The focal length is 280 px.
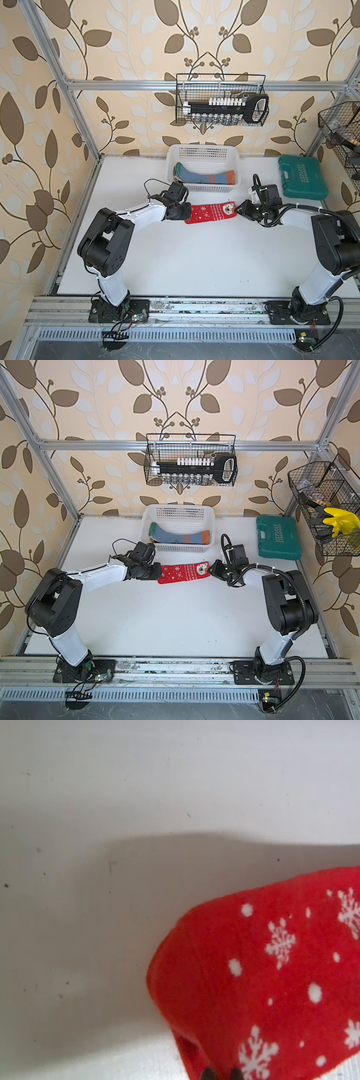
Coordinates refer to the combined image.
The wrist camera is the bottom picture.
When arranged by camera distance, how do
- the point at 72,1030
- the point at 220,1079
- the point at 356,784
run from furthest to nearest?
the point at 356,784 > the point at 72,1030 > the point at 220,1079

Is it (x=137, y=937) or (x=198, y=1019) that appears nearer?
(x=198, y=1019)

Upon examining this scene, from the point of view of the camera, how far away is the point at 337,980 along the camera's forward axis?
4.80 inches

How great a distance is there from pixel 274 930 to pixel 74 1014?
0.305ft

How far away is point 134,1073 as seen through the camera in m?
0.127

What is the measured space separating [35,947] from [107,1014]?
1.56 inches

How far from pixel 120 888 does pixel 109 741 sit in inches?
2.33

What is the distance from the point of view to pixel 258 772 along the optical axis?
14.1cm

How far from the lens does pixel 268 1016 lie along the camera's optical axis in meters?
0.112

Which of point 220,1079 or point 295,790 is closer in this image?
point 220,1079

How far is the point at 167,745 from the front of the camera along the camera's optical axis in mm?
136

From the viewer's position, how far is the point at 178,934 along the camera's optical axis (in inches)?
4.67

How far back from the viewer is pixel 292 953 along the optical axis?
120mm

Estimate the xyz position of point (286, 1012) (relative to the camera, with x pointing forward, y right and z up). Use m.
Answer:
(0.115, 0.047, -0.046)

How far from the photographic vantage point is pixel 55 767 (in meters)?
0.130

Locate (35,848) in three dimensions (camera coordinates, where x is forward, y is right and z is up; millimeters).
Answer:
(127, -57, 19)

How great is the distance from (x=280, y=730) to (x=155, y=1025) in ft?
0.488
